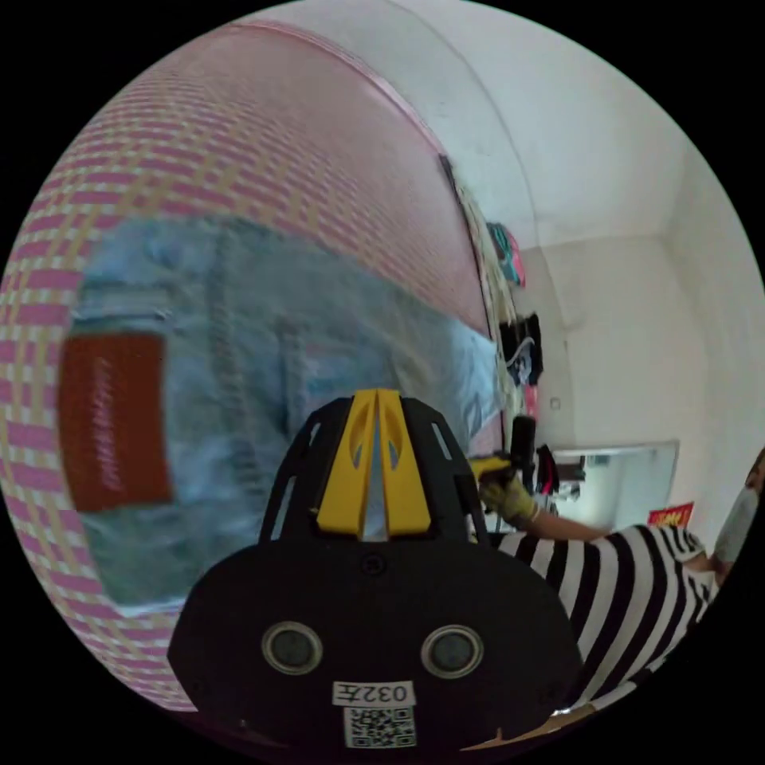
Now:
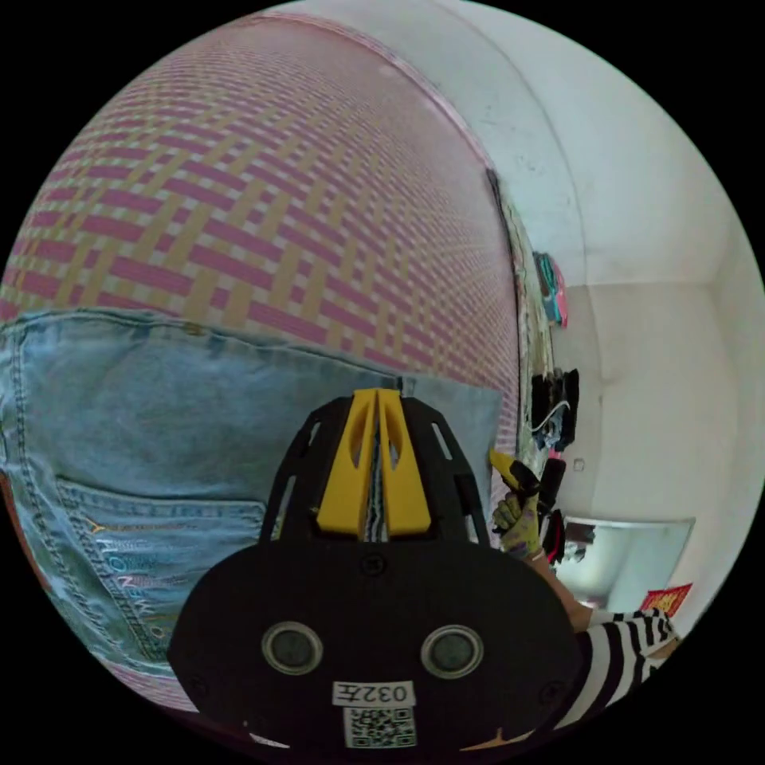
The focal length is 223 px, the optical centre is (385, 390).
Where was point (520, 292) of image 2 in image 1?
[479, 257]
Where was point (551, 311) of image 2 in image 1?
[508, 273]
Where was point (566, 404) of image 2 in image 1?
[531, 340]
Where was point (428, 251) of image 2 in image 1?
[416, 235]
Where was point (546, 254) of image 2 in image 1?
[498, 224]
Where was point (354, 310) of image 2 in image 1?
[394, 271]
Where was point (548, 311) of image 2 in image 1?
[506, 272]
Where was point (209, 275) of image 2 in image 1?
[337, 247]
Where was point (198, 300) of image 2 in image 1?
[336, 259]
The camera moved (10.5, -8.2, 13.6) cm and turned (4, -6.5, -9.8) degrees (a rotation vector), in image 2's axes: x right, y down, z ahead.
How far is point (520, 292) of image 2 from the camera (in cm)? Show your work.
In image 1: (479, 257)
Lens distortion: too large to triangulate
Depth ≈ 72.6 cm
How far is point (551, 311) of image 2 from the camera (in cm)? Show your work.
In image 1: (508, 273)
Lens distortion: too large to triangulate
Depth ≈ 142.5 cm
